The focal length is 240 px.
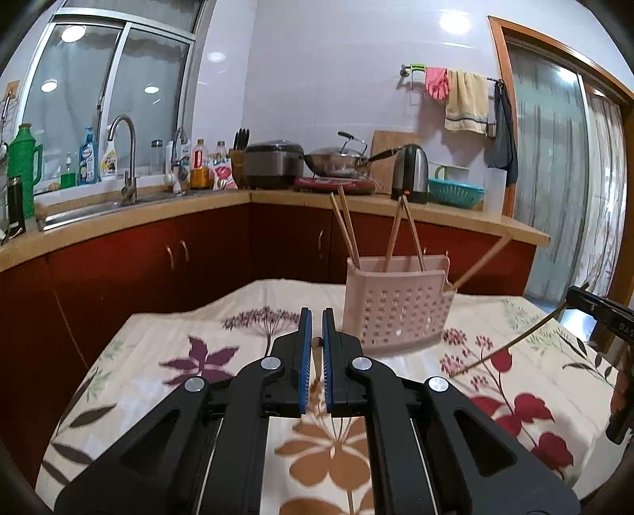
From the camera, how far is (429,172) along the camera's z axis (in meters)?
0.98

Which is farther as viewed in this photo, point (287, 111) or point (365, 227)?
point (287, 111)

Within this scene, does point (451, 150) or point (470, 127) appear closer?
point (470, 127)

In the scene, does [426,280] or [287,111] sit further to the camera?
[287,111]

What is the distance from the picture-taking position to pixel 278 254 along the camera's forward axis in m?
0.97

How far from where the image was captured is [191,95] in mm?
1096

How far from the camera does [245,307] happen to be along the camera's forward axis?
506mm

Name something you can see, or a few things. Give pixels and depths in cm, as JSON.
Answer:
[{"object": "pink perforated utensil holder", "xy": [396, 309], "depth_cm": 32.6}, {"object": "L-shaped counter", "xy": [222, 202], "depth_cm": 80.4}]

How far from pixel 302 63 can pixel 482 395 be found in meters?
1.77

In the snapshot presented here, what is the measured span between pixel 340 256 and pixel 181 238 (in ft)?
1.76

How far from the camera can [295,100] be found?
131.6 centimetres

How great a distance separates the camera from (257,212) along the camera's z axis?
95.2 cm

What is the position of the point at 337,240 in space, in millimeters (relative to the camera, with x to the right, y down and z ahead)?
(67, -54, 848)

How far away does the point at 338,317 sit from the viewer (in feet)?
1.57

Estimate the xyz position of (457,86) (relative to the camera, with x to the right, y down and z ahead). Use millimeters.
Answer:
(700, -847, 853)

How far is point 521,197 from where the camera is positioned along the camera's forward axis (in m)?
1.11

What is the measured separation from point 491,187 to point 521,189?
0.57 metres

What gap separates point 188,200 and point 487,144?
4.532 ft
